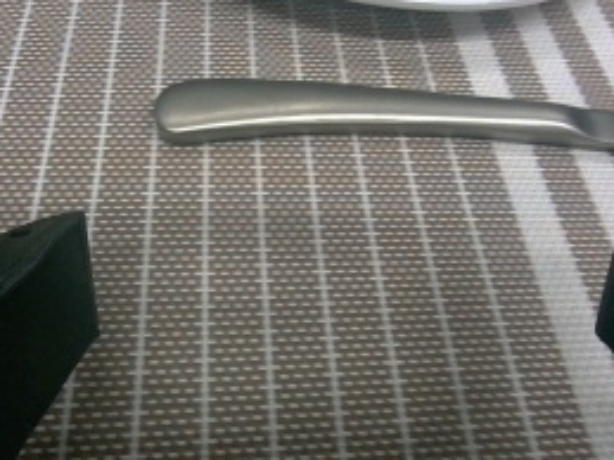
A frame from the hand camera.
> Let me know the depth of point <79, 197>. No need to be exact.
117 millimeters
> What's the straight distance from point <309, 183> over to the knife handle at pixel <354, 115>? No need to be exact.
24 millimeters
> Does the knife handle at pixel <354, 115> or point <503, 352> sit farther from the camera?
the knife handle at pixel <354, 115>
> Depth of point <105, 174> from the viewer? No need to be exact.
121 millimeters
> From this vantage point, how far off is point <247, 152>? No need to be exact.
128 millimeters
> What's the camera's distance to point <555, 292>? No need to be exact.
120 millimeters
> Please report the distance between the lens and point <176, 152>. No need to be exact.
126 millimeters
